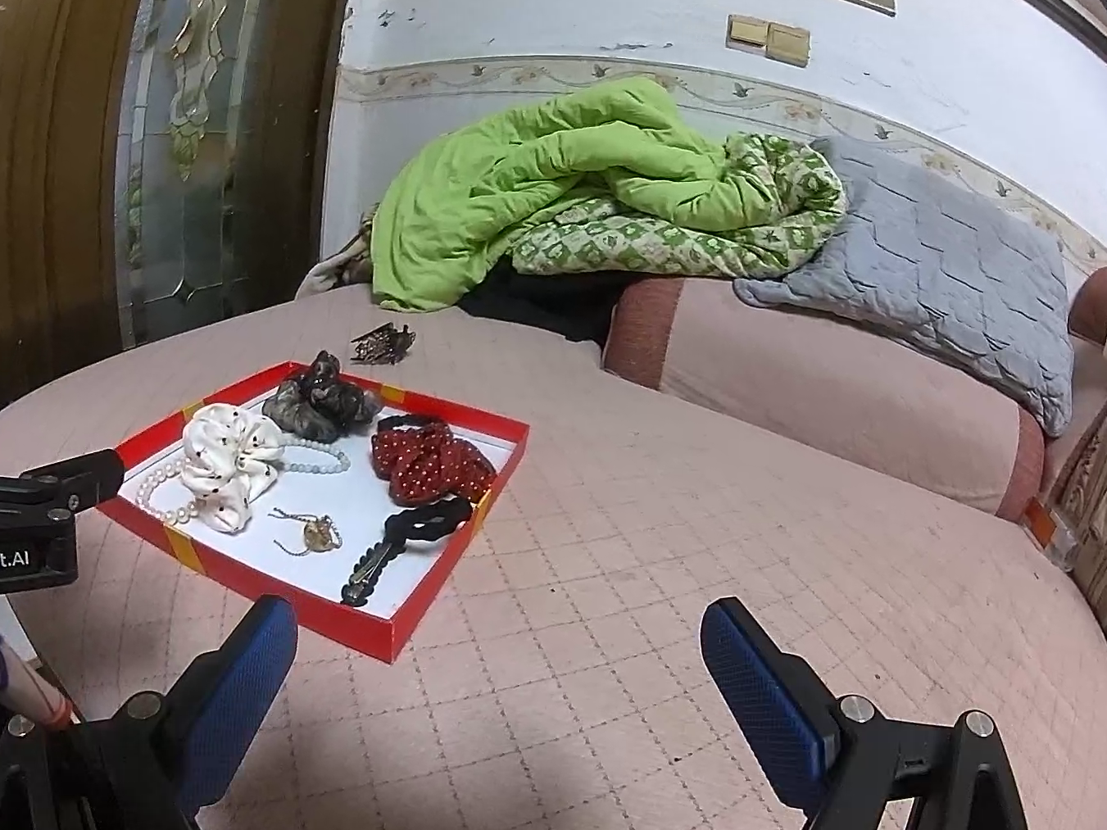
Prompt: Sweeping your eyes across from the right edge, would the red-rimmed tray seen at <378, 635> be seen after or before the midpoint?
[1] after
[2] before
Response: 1

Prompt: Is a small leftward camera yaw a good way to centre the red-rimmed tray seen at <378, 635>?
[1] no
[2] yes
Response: 2

